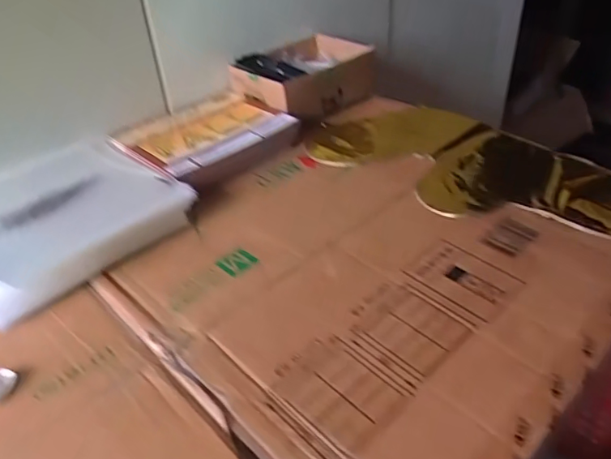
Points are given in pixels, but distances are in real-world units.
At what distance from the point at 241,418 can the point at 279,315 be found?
0.329 ft

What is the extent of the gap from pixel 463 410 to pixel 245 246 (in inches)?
10.41

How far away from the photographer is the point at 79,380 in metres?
0.42

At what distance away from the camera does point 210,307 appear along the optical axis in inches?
18.49

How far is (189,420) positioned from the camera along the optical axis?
38.2 centimetres

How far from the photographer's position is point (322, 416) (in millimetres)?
380

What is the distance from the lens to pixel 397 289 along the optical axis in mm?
476

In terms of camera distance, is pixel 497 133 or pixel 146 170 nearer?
pixel 146 170

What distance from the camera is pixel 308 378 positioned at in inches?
15.95

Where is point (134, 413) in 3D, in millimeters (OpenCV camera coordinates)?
(-125, 136, 386)

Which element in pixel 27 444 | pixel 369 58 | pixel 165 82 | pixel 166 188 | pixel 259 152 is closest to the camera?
pixel 27 444

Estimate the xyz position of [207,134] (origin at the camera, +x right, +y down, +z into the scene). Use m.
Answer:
(-0.129, -0.125, 0.688)

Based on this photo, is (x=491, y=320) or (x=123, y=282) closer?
(x=491, y=320)

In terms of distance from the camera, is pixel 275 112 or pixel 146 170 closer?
pixel 146 170

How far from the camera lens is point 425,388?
1.300 ft

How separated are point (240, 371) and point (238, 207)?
23.4cm

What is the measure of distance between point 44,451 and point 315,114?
1.777 feet

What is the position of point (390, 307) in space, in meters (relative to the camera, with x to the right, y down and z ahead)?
(0.075, 0.069, 0.463)

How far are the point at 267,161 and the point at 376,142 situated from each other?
17.3 centimetres

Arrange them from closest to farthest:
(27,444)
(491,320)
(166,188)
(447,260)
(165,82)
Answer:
(27,444) < (491,320) < (447,260) < (166,188) < (165,82)

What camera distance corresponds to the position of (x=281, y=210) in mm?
582

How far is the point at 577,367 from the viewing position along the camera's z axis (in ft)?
1.33

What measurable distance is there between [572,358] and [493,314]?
6.8 centimetres
